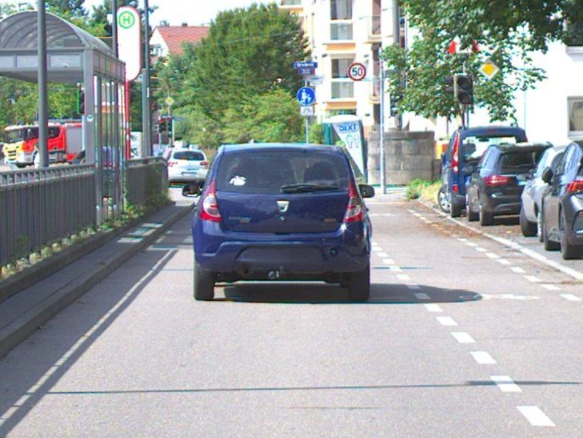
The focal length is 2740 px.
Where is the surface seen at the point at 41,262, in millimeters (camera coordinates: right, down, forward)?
(-2388, 412, 26148)

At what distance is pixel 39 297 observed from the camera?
23.8 m

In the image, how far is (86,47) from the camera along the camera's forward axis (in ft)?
126

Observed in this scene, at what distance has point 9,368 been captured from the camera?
17808mm

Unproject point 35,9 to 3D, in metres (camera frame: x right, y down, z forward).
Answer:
(-3.56, -2.90, 38.21)

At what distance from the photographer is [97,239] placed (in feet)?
109

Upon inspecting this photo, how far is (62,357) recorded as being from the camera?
18.9 metres

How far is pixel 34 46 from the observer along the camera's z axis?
3830cm

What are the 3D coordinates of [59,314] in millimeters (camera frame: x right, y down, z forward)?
(-1848, 751, 21873)

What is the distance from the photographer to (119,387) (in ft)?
55.2

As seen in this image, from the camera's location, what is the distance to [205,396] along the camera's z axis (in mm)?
16320

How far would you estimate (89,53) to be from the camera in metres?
38.3
